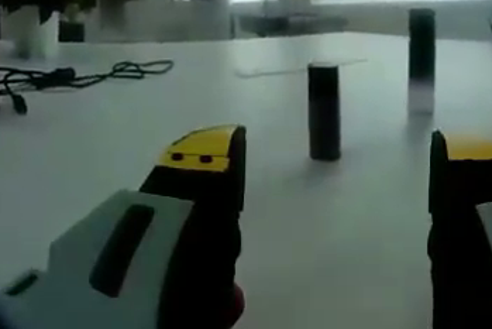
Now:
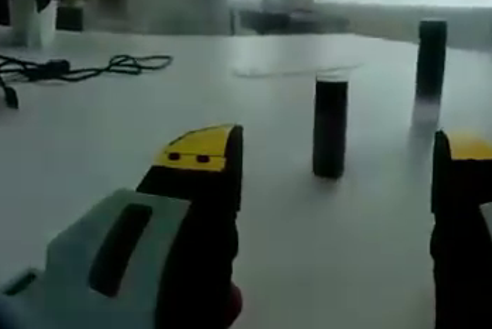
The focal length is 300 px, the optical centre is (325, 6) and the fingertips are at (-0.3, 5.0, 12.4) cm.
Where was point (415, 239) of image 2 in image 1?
[413, 231]
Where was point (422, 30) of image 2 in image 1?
[411, 18]
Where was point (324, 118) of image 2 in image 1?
[318, 104]
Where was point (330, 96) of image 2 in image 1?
[323, 82]
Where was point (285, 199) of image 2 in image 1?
[284, 188]
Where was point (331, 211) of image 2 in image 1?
[329, 201]
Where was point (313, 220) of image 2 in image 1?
[311, 212]
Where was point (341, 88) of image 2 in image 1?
[333, 73]
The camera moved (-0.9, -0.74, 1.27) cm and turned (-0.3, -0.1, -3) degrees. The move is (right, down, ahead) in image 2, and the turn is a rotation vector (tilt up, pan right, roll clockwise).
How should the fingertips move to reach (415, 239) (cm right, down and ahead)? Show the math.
In image 1: (413, 231)
Lens distortion: too large to triangulate
Depth by eye ≈ 13.6 cm
Right of the camera ≈ 5.5 cm
Down from the camera ≈ 14.3 cm
Offset = (right, down, depth) − fingertips = (5.5, 14.3, 13.6) − (-0.3, 5.0, 12.4) = (5.8, 9.3, 1.2) cm
Between the fingers? no
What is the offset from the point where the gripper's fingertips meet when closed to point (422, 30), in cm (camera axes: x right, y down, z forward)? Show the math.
In image 1: (411, 18)
Lens distortion: too large to triangulate
Depth by eye ≈ 31.2 cm
Right of the camera ≈ 10.5 cm
Down from the camera ≈ 2.6 cm
Offset = (right, down, depth) − fingertips = (10.5, 2.6, 31.2) − (-0.3, 5.0, 12.4) = (10.8, -2.4, 18.8) cm
Between the fingers? no
